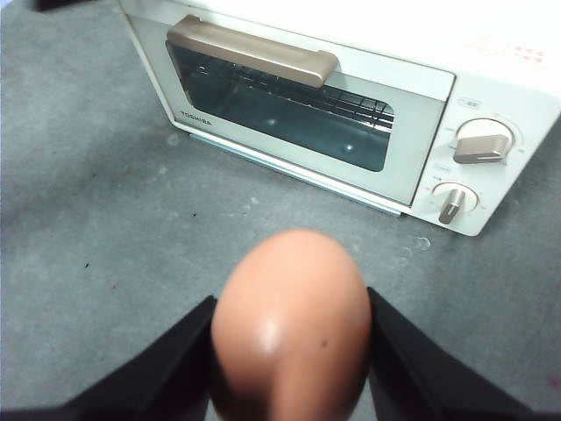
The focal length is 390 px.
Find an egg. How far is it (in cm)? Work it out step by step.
Pixel: (293, 317)
Edges: (211, 324), (370, 326)
Size in the image = √((370 − 211)² + (326 − 324)²) = 159 px
Actual size ≈ 4.0 cm
Depth = focal length × actual size ÷ size in the image = 390 × 4.0 ÷ 159 = 9.8 cm
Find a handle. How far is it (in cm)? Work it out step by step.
Pixel: (293, 63)
Edges: (247, 66), (255, 36)
Size in the image = √((255 − 247)² + (66 − 36)²) = 31 px
Actual size ≈ 2.3 cm
Depth = focal length × actual size ÷ size in the image = 390 × 2.3 ÷ 31 = 28.9 cm
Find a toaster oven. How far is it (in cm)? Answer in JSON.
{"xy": [415, 113], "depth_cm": 29.1}
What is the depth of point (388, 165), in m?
0.354
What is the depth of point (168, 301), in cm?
39.2
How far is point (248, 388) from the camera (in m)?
0.090
